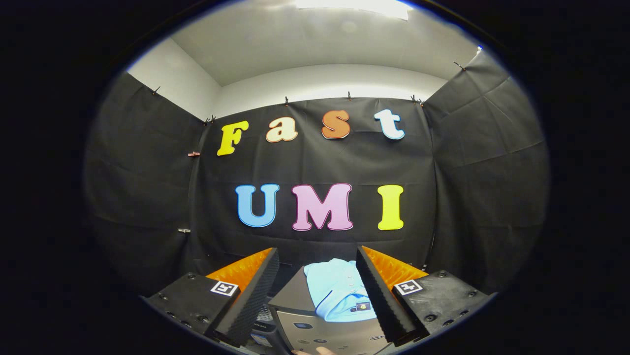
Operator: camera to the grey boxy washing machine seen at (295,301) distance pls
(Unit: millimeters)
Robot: 295
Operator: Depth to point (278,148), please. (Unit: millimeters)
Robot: 1057
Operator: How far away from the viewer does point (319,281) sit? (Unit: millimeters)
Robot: 382
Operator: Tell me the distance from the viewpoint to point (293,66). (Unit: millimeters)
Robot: 1457
